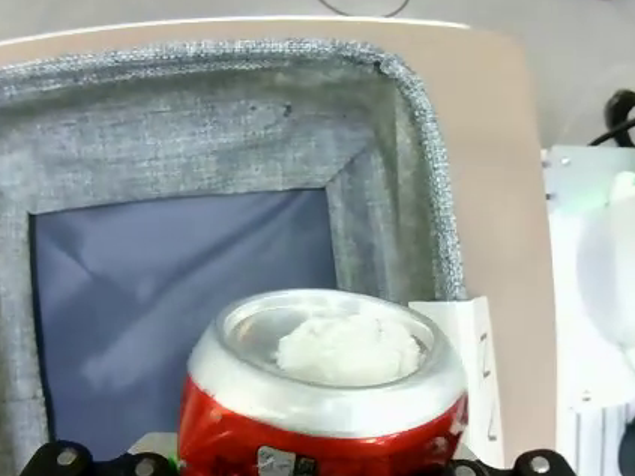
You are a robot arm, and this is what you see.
Give the depth of the spot at [152, 183] relative to the camera.
Answer: 277 millimeters, roughly.
Is it the spot at [469, 95] or the spot at [362, 442] that's closer to the camera?
Answer: The closer one is the spot at [362, 442].
Depth reading at the spot at [632, 11]?
Answer: Maybe 1383 millimeters.
What's the camera depth reading for the spot at [422, 159]?
Answer: It's 226 millimeters away.
In the actual world, the spot at [204, 431] is how far from the spot at [152, 183]?
Answer: Close to 218 millimeters.
